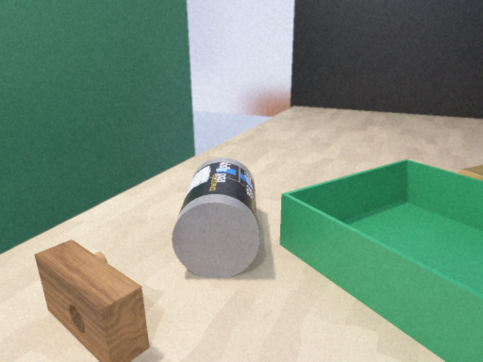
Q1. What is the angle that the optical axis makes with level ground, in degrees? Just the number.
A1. 21

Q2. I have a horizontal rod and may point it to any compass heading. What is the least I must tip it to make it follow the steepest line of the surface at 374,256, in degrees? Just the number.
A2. 90

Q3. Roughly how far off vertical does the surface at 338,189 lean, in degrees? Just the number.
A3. 0

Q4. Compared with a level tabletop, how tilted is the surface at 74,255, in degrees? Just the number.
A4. 0

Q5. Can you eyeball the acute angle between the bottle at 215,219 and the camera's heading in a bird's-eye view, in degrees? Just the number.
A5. 1

